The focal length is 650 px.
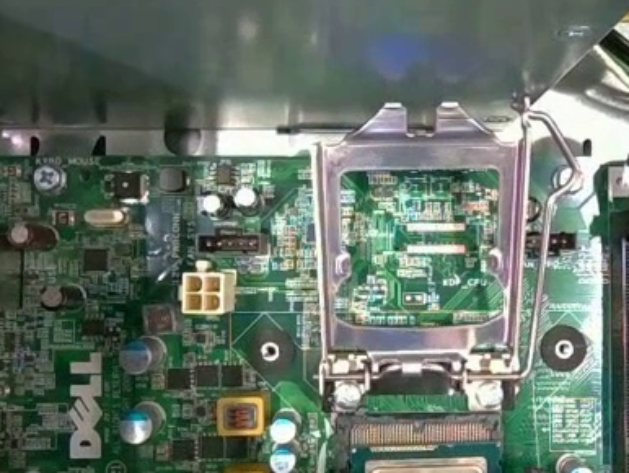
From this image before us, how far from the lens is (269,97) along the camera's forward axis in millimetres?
143

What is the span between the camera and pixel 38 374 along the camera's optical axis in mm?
172

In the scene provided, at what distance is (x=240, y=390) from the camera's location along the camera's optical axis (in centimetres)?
16.7

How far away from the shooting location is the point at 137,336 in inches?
6.71

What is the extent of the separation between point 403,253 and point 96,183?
0.081m

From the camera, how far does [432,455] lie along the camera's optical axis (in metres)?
0.157

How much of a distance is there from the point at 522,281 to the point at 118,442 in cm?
10.9

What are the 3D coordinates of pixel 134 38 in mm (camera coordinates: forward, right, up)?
(109, -29, 32)

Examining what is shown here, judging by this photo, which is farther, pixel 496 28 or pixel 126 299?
pixel 126 299

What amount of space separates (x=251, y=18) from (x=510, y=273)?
3.34 inches

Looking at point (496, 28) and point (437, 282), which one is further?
point (437, 282)

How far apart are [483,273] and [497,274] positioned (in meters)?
0.011

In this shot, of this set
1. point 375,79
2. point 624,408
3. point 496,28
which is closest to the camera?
point 496,28

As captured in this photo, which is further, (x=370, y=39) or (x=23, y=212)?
(x=23, y=212)

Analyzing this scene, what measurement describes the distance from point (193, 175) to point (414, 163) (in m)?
0.059

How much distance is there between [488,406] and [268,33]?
0.354ft

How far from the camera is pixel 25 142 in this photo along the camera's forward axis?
18.0cm

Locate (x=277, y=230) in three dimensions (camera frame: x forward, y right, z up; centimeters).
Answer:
(16.9, -0.9, 0.1)

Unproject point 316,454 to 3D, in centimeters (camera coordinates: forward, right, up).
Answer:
(16.5, 0.1, -5.6)

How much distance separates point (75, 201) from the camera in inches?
6.81

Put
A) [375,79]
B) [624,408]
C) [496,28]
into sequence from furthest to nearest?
[624,408], [375,79], [496,28]

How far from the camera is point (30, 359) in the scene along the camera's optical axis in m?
0.172

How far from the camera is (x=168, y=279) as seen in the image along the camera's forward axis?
170 millimetres
